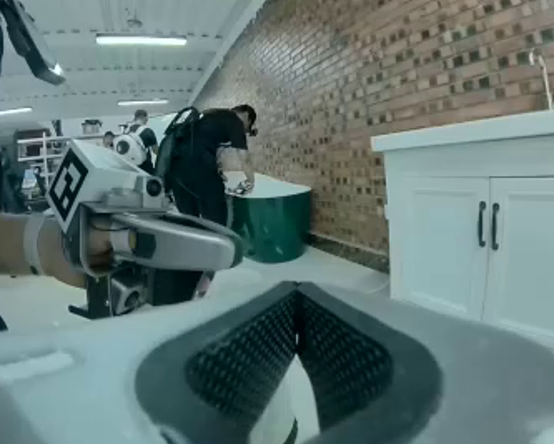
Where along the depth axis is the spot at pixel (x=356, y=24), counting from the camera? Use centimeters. 117.2 cm.
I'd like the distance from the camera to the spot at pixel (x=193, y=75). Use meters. 4.554 m.
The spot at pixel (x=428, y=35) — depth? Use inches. 33.3 in.
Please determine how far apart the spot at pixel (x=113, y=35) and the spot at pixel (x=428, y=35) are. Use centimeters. 338.1 cm.
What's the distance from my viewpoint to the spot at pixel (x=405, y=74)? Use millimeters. 1034 mm.
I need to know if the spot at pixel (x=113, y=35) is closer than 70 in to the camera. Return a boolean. False
